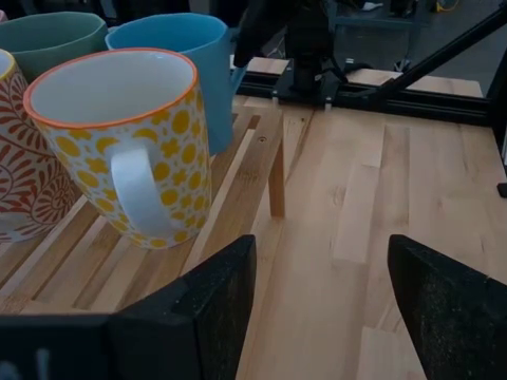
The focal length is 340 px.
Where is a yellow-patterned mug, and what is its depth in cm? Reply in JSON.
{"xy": [125, 137], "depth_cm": 15.1}
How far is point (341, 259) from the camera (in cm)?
42.1
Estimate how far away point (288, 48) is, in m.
0.612
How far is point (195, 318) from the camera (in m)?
0.060
